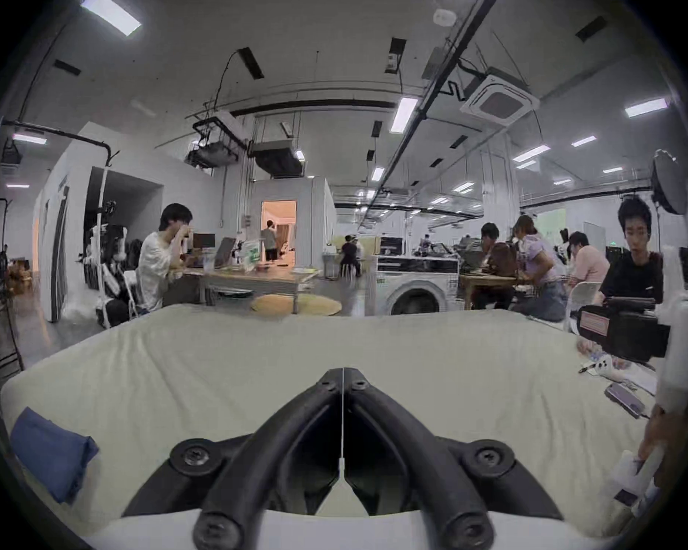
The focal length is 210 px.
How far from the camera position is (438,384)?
429 mm

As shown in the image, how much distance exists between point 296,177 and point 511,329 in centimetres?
654.7

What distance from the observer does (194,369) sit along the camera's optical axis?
1.344 feet

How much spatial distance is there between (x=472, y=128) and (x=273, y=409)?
826.3 cm

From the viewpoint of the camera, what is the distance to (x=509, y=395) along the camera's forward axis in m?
0.331

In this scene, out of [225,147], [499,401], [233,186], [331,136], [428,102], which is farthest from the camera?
[331,136]

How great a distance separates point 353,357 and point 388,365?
105mm

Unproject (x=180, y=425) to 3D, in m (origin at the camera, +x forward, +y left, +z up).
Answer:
(0.229, 0.284, -0.263)

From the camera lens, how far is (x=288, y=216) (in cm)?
640.8

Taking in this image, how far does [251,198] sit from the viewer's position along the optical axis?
5.873 meters

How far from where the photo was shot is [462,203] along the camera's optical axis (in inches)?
295.78

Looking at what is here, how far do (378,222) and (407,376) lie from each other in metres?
7.843

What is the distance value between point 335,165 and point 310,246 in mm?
4001

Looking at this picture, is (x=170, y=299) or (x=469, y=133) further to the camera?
(x=469, y=133)

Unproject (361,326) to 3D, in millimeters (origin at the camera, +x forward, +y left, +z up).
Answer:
(869, -72, -216)

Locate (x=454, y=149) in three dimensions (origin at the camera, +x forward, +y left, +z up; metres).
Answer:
(6.778, -4.456, 5.021)

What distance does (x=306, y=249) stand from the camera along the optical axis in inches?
244.24

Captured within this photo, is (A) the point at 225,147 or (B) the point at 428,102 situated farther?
(A) the point at 225,147

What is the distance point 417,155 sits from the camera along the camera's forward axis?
7608mm

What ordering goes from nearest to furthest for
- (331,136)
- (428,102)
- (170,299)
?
1. (170,299)
2. (428,102)
3. (331,136)

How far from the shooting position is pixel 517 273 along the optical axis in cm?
125.1

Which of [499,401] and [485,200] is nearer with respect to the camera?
[499,401]

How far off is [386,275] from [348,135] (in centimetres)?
720.0
